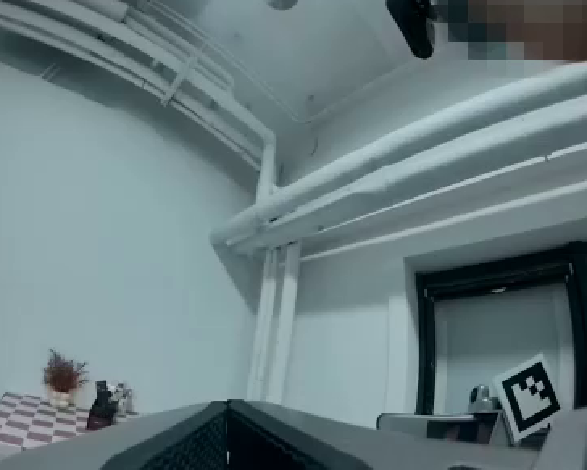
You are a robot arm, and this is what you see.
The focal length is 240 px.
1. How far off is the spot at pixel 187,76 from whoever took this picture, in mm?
approx. 1413 mm
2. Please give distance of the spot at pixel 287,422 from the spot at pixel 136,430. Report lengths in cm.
approx. 5.6 cm
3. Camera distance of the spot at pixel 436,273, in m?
approx. 1.446 m
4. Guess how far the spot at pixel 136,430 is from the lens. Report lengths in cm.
approx. 5.4 cm
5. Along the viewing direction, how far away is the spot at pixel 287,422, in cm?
approx. 7.4 cm
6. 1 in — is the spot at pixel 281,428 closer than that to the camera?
nope
